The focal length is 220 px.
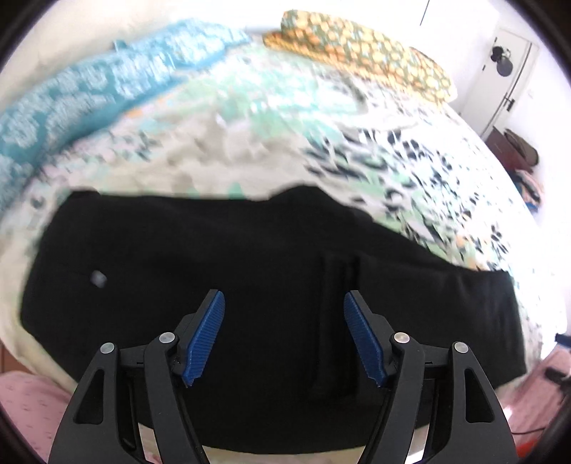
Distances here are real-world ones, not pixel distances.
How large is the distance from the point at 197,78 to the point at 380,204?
566 mm

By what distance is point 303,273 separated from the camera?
18.4cm

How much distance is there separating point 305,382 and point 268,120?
15.71 inches

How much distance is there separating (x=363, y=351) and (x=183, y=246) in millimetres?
156

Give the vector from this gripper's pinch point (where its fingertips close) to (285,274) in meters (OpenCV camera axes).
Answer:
(0.003, -0.003, 0.050)

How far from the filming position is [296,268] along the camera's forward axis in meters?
0.185

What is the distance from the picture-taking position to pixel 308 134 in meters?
0.365

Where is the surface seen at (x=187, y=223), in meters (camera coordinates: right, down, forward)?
(-0.086, -0.011, 0.187)

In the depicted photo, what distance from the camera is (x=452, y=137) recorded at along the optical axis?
1.883 ft

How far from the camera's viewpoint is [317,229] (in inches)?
8.34

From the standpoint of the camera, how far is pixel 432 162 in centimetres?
40.7

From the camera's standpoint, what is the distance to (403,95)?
72.7cm

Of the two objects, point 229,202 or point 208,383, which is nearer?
point 208,383

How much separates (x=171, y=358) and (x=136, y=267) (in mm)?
127

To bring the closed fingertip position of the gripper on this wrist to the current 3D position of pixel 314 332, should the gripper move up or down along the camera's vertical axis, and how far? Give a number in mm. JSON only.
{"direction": "down", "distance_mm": 40}

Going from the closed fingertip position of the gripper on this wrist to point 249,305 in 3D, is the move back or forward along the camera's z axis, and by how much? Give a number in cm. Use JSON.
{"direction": "forward", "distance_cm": 3.2}

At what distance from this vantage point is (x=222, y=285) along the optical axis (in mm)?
167

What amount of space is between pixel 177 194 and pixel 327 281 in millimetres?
192

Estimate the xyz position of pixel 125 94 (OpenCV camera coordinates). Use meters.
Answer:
(-0.367, -0.330, 0.336)

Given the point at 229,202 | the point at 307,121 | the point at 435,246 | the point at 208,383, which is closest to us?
the point at 208,383

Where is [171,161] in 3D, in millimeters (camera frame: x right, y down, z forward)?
(-155, -104, 269)

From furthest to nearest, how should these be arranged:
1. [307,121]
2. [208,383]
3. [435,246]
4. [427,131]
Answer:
[427,131] → [307,121] → [435,246] → [208,383]

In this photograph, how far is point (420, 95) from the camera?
741 millimetres

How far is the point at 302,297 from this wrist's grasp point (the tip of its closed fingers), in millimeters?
47

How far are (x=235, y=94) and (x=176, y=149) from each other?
23.7cm

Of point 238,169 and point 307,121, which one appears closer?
point 238,169

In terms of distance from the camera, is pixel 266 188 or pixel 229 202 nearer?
pixel 229 202
